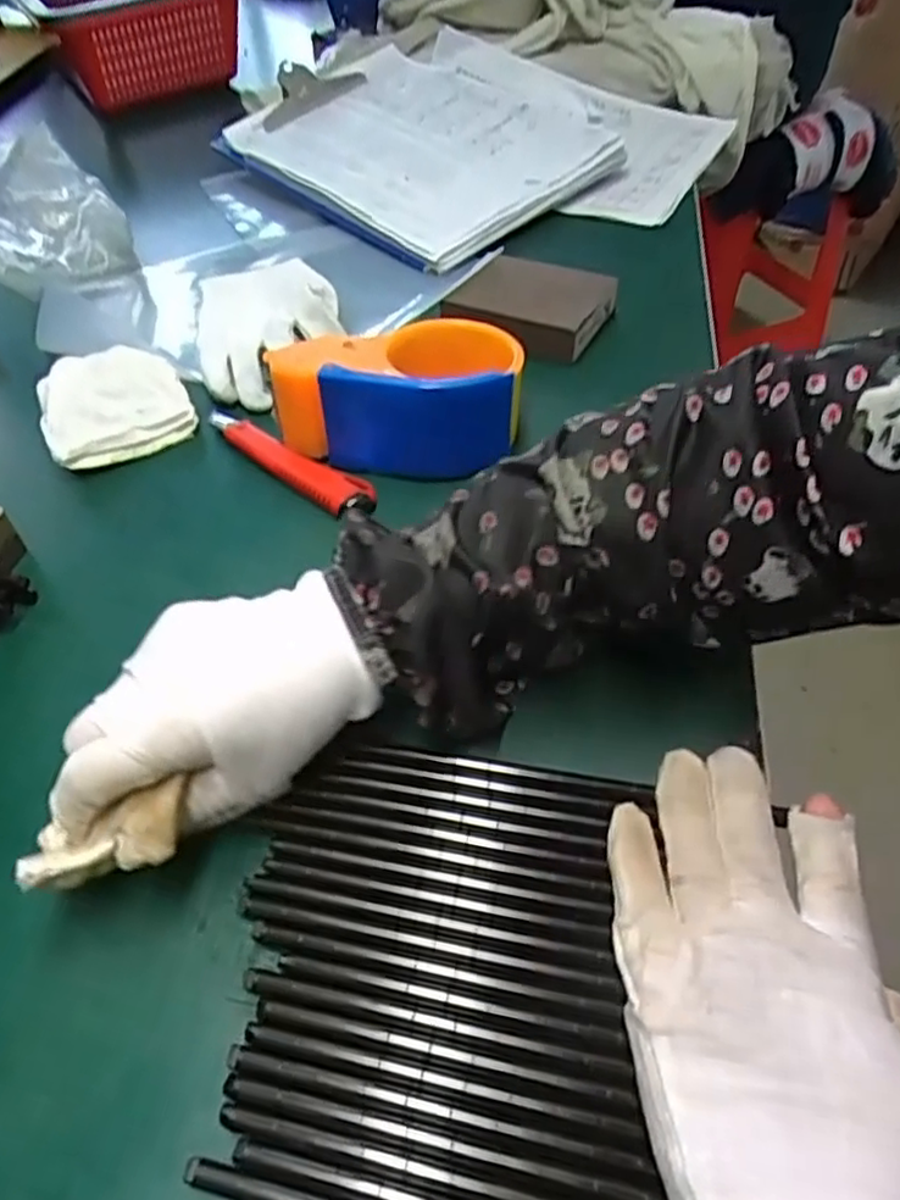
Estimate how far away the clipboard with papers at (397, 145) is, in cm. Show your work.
Edge pixels: (219, 142), (624, 158)
Actual size parallel to the image plane ≈ 35.3 cm
Size in the image = √((624 − 219)² + (158 − 142)²) = 405 px
Focal length ≈ 780 px
Depth = focal length × actual size ÷ size in the image = 780 × 35.3 ÷ 405 = 68.0 cm
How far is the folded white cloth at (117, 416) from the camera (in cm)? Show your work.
Edge pixels: (39, 425), (186, 389)
Actual size parallel to the image plane ≈ 9.5 cm
Size in the image = √((186 − 39)² + (425 − 389)²) = 151 px
Depth = focal length × actual size ÷ size in the image = 780 × 9.5 ÷ 151 = 49.1 cm
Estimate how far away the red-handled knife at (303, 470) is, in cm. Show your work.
Edge pixels: (209, 419), (376, 505)
Actual size parallel to the image plane ≈ 10.9 cm
Size in the image = √((376 − 209)² + (505 − 419)²) = 188 px
Depth = focal length × actual size ÷ size in the image = 780 × 10.9 ÷ 188 = 45.2 cm
